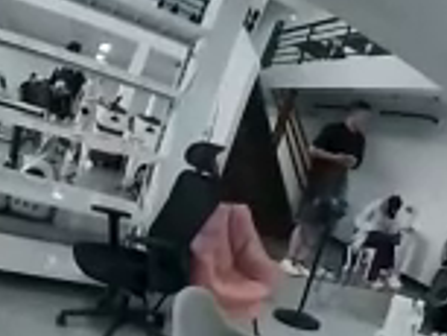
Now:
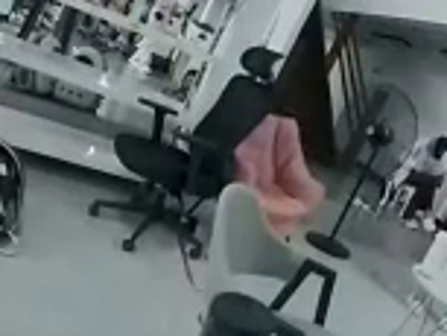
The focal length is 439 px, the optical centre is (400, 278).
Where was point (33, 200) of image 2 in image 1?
[1, 315]
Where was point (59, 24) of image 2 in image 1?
[7, 140]
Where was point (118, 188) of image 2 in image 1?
[83, 295]
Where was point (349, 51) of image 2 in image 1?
[293, 125]
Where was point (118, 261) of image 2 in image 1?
out of view
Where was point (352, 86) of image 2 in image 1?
[300, 158]
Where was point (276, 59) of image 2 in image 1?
[219, 152]
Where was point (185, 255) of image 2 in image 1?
out of view
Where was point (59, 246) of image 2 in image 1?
out of view
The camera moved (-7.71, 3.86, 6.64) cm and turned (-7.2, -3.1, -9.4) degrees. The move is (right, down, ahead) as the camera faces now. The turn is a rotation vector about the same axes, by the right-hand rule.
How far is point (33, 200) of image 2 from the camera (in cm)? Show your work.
In image 1: (1, 315)
Lens distortion: too large to triangulate
Depth ≈ 188.2 cm
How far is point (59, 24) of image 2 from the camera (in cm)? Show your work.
In image 1: (7, 140)
Lens distortion: too large to triangulate
Depth ≈ 302.3 cm
